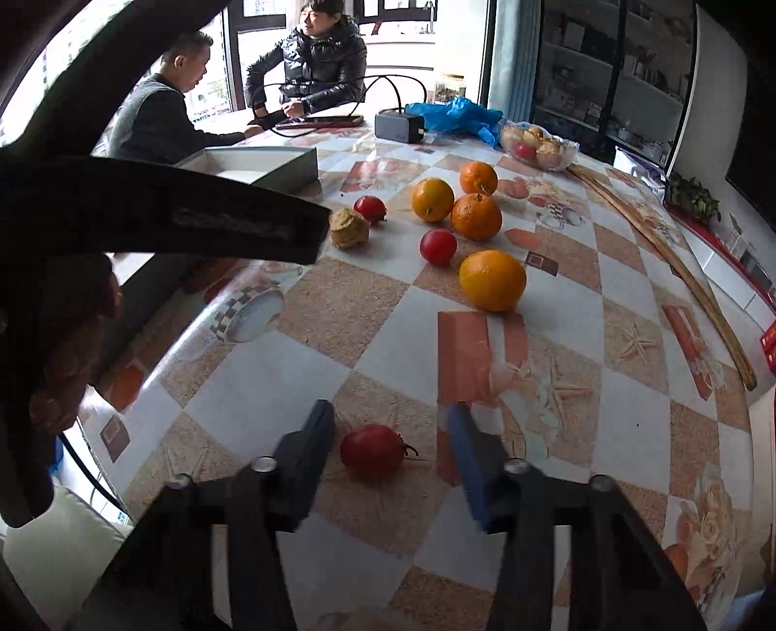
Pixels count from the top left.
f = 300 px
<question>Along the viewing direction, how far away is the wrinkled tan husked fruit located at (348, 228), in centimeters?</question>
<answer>18.2 centimeters.</answer>
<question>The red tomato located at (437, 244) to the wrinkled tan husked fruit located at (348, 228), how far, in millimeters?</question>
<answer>57 millimeters.</answer>
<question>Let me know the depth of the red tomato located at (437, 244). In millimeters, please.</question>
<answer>178 millimeters.</answer>
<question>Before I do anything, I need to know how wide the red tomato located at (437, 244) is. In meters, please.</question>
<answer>0.021 meters.</answer>
